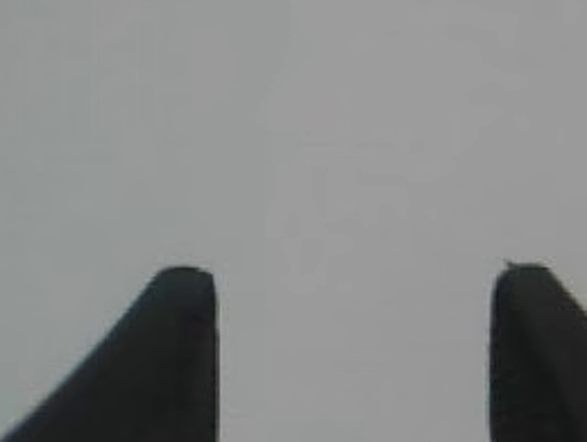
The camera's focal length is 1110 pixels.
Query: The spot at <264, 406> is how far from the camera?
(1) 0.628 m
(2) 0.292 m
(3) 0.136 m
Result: (1) 0.628 m
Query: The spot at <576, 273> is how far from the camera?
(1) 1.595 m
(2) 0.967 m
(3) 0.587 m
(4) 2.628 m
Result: (3) 0.587 m
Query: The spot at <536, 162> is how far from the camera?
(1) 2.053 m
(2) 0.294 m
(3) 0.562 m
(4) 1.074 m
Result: (3) 0.562 m
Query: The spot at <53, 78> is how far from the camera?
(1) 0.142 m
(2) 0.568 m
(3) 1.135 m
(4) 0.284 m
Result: (2) 0.568 m
